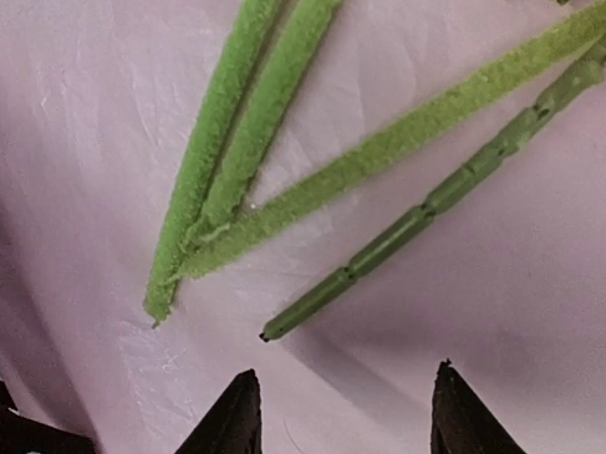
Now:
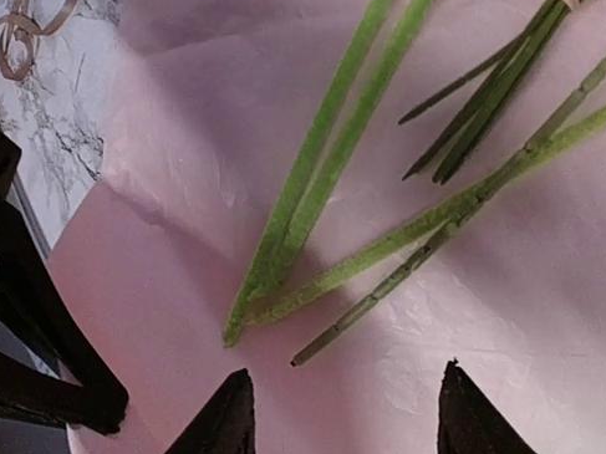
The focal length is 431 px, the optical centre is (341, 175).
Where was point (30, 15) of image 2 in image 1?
out of view
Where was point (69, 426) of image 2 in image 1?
on the gripper
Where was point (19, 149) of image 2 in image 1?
moved
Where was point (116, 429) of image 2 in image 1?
on the gripper
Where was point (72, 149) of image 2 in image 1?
out of view
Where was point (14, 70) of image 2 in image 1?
out of view
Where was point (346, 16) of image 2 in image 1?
out of view
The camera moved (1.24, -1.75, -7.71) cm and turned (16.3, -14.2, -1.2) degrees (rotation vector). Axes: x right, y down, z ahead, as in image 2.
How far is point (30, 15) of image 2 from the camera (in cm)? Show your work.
Same point in image 1: out of view, so can't triangulate
Depth by eye ≈ 31.4 cm
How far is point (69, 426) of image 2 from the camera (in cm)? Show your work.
Same point in image 1: it moves with the camera, so can't triangulate
Depth by eye ≈ 9.7 cm
